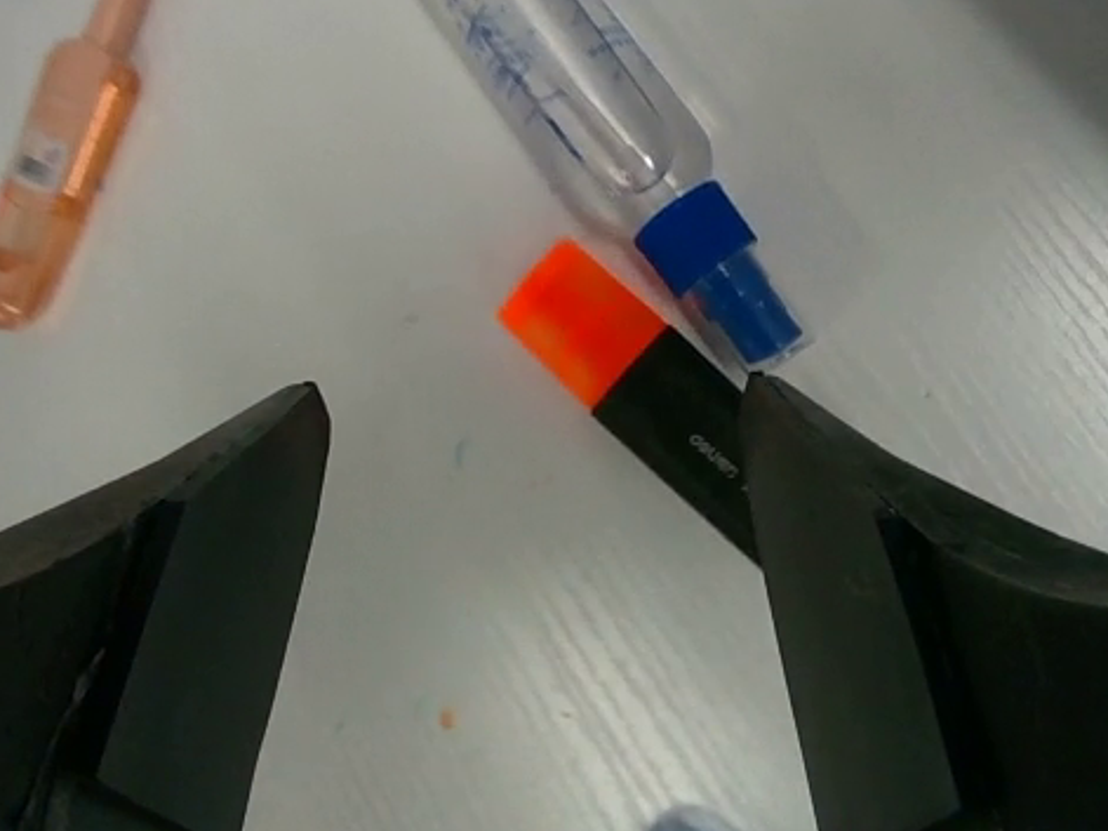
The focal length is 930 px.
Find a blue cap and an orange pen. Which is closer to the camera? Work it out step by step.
Blue cap: pixel (697, 238), depth ≈ 19.3 cm
Orange pen: pixel (85, 85), depth ≈ 25.6 cm
Comparison: 19.3 < 25.6
Closer: blue cap
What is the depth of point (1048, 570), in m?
0.072
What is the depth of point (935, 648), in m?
0.072
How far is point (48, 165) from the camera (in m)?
0.256
